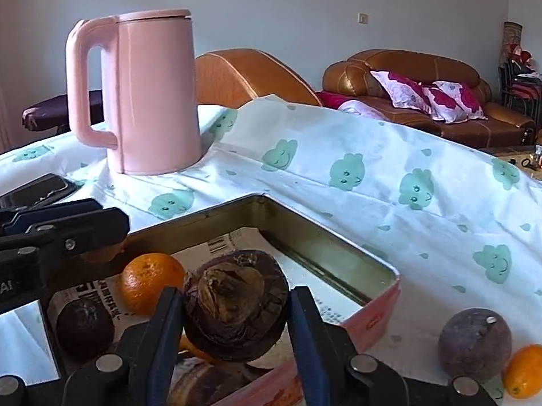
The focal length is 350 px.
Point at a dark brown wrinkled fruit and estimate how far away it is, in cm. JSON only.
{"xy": [236, 311], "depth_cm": 10.9}
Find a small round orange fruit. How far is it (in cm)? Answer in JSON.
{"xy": [147, 275], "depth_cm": 22.1}
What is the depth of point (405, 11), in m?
2.594
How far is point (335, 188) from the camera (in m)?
0.414
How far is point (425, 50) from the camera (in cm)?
281.4
